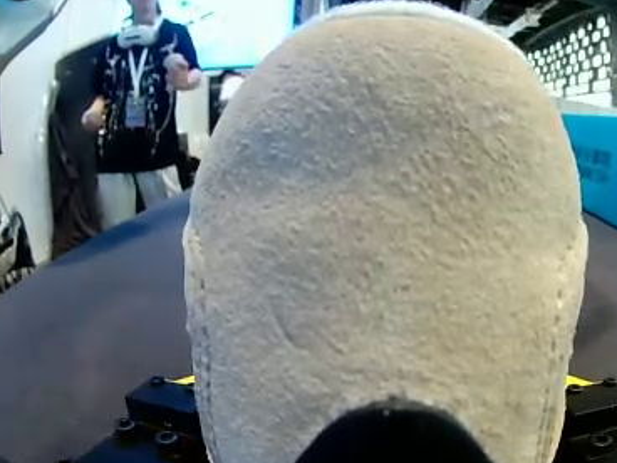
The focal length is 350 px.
Input: the surface at (156,130) further than 60cm from cam
A: No B: Yes
Output: B
Input: How far away does the surface at (611,398) sit from the point where this was shot?
A: 2.7cm B: 5.3cm
Output: B
Input: Give the depth of the surface at (461,207) relative to the camera.
A: 4.4cm B: 9.7cm
Output: A
Input: ok so the surface at (118,130) and the surface at (594,398), which one is further away from the camera in this shot
A: the surface at (118,130) B: the surface at (594,398)
Output: A
Input: does the camera sit more than 7cm from the surface at (523,106)
A: No B: Yes
Output: A
Input: Please report the distance between the lens and the surface at (438,378).
A: 7.9cm B: 4.2cm
Output: B
Input: Give me the direct distance from the surface at (118,130) to the surface at (523,106).
A: 156.6cm B: 108.0cm C: 227.1cm
Output: A
